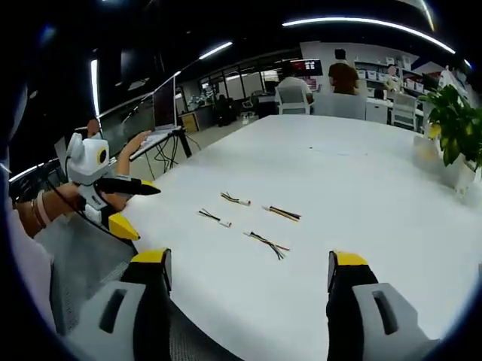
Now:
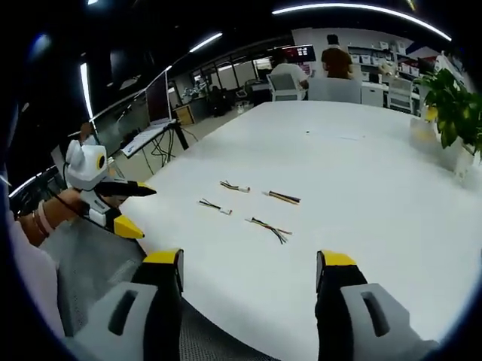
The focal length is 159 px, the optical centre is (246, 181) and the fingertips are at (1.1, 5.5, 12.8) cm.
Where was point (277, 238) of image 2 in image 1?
[275, 254]
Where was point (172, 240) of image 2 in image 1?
[165, 243]
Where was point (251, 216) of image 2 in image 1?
[250, 230]
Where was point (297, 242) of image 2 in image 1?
[295, 258]
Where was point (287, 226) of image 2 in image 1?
[285, 242]
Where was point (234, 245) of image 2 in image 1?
[231, 258]
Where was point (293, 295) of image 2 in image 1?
[288, 311]
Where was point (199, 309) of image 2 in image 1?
[194, 321]
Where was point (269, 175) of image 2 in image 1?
[271, 190]
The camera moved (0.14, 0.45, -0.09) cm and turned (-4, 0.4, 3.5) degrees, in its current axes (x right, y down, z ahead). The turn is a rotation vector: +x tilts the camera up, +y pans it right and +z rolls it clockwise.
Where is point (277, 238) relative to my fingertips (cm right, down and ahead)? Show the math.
Same point in image 1: (275, 254)
Lens distortion: small
Without the rotation = (275, 254) rotated by (4, -0.4, -3.5) degrees = (277, 239)
Disparity in y = 239 - 238 = 1 px, too small to triangulate
Estimated depth ≈ 24.5 cm
Right of the camera ≈ 5.1 cm
Down from the camera ≈ 9.4 cm
Offset = (right, down, depth) - fingertips = (5.1, 9.4, 24.5) - (1.1, 5.5, 12.8) = (4.0, 3.9, 11.7) cm
Is that point where the fingertips would close? no
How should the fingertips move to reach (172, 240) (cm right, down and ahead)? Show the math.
Same point in image 1: (165, 243)
Lens distortion: too large to triangulate
Estimated depth ≈ 29.1 cm
Right of the camera ≈ -15.4 cm
Down from the camera ≈ 12.3 cm
Offset = (right, down, depth) - fingertips = (-15.4, 12.3, 29.1) - (1.1, 5.5, 12.8) = (-16.5, 6.8, 16.3) cm
Is that point where the fingertips would close? no
